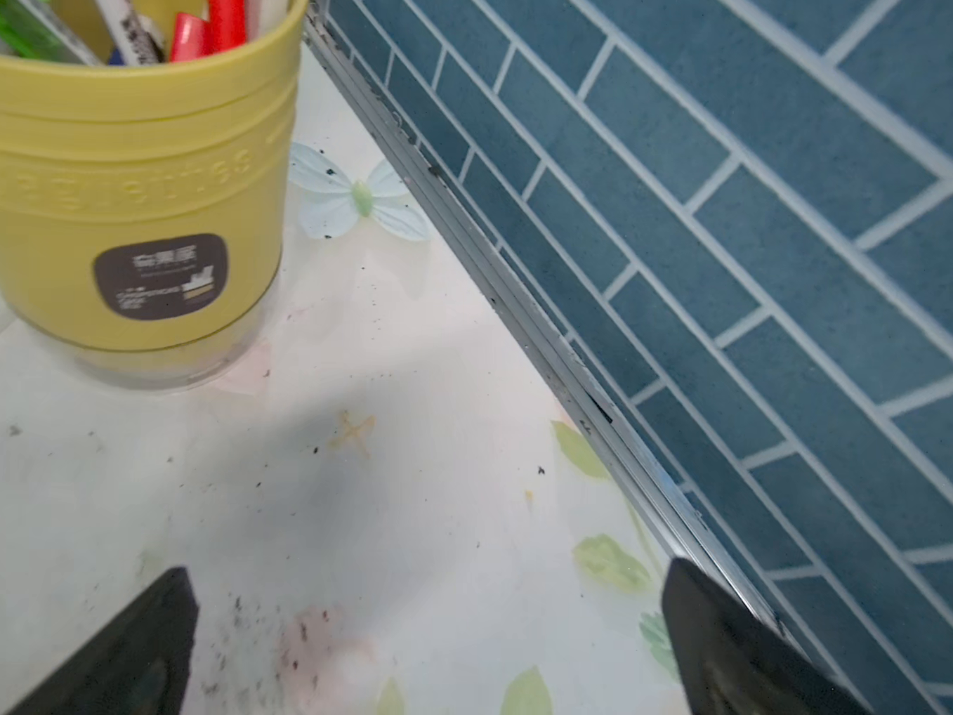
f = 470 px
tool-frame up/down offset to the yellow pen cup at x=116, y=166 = Up: 6.5 centimetres.
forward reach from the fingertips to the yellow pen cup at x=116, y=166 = 5.9 centimetres.
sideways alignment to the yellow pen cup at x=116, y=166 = Left: 7.7 centimetres.
